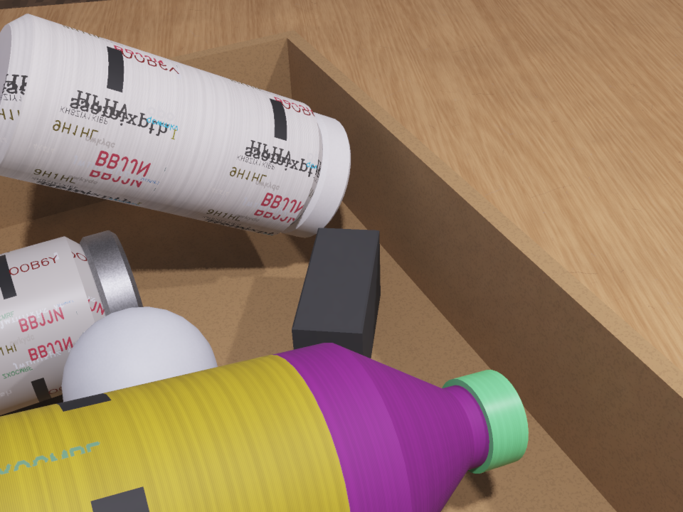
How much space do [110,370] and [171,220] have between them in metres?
0.190

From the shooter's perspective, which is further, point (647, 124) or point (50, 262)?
point (647, 124)

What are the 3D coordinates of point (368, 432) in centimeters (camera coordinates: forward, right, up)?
(22.3, 0.7, -4.5)

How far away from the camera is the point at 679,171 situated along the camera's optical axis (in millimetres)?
501

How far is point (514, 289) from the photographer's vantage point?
337 mm

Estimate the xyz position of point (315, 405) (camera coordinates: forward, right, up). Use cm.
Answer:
(22.3, -0.7, -3.8)

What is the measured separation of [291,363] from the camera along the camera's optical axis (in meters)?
0.238

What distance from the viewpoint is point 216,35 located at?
2.252ft

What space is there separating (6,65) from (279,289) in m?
0.165

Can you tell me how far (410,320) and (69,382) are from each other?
0.162 meters

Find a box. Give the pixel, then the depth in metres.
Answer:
[340,291], 0.361 metres

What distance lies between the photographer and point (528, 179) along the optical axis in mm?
501

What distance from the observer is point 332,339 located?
0.345 meters

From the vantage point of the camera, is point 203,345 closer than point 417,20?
Yes

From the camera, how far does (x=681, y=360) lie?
0.380 meters

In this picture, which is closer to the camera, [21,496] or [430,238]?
[21,496]

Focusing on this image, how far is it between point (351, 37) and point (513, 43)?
123mm

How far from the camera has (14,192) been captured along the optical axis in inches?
18.49
